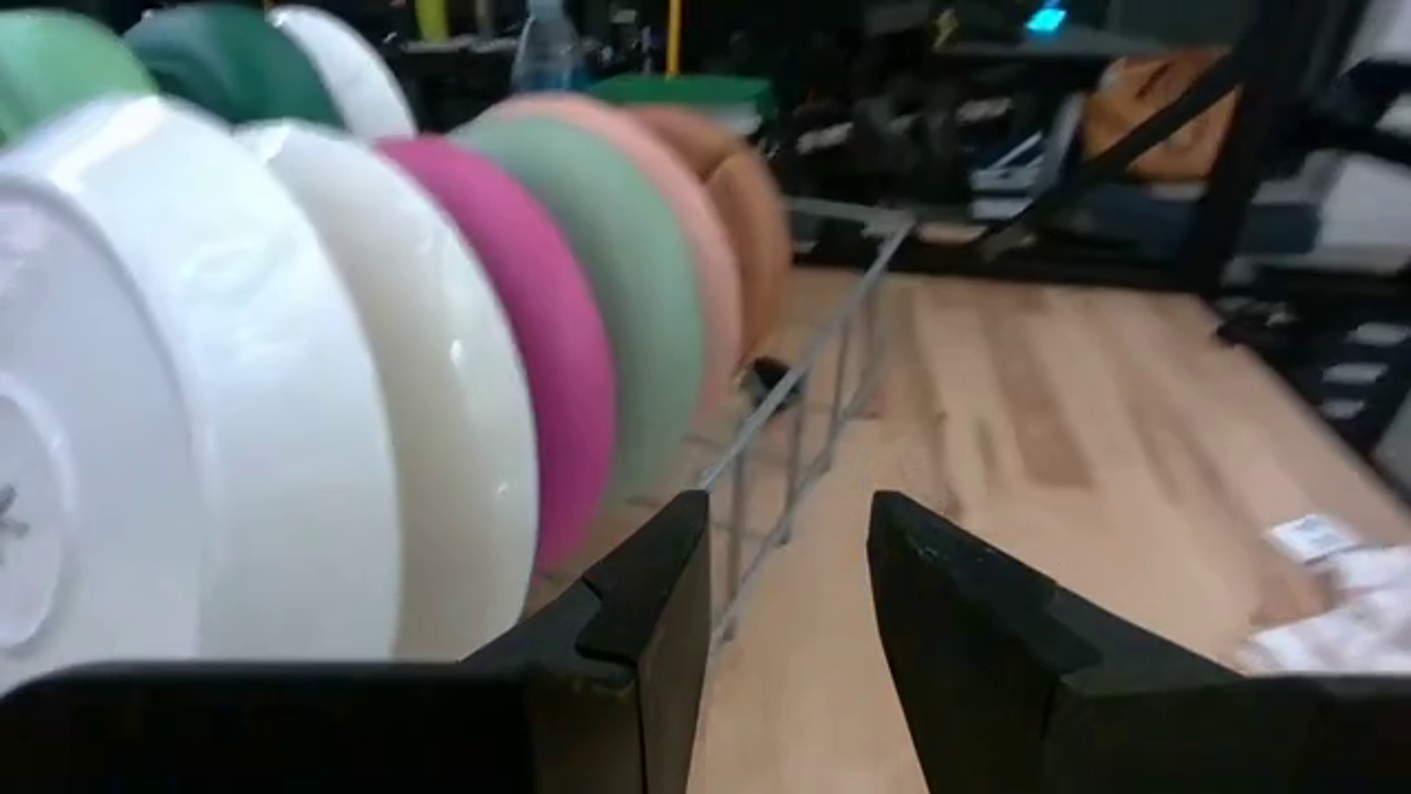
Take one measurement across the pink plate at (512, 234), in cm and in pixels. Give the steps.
True size: about 14.1 cm
Edges: (457, 148), (596, 508)
Size in the image = sqrt((596 - 457)^2 + (508 - 148)^2) = 386 px
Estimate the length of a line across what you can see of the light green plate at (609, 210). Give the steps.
True size: about 16.1 cm
Edges: (538, 117), (681, 445)
Size in the image = sqrt((681 - 538)^2 + (445 - 117)^2) = 358 px
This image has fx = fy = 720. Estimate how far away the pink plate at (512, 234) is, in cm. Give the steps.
Depth = focal length * true size / size in the image = 720 * 14.1 / 386 = 26.3 cm
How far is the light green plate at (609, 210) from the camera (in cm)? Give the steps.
Depth = focal length * true size / size in the image = 720 * 16.1 / 358 = 32.4 cm
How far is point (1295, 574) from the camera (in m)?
0.396
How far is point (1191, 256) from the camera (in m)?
0.747
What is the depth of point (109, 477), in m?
0.162
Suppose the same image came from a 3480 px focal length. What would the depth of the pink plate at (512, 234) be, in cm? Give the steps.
Depth = focal length * true size / size in the image = 3480 * 14.1 / 386 = 127.1 cm
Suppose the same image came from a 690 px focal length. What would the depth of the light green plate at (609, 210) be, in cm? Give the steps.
Depth = focal length * true size / size in the image = 690 * 16.1 / 358 = 31.0 cm
